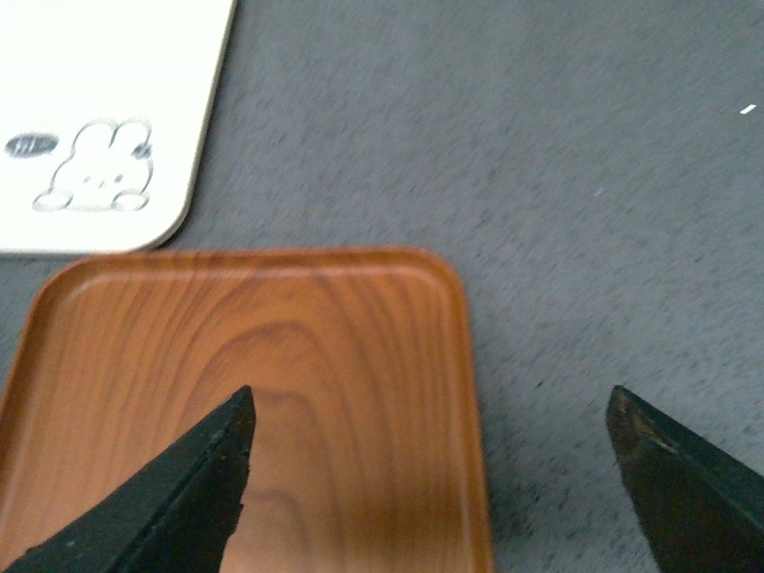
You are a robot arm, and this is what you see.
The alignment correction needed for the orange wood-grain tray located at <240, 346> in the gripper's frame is 7.9 cm to the left and 7.2 cm down.
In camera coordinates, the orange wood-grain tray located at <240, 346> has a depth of 23.6 cm.
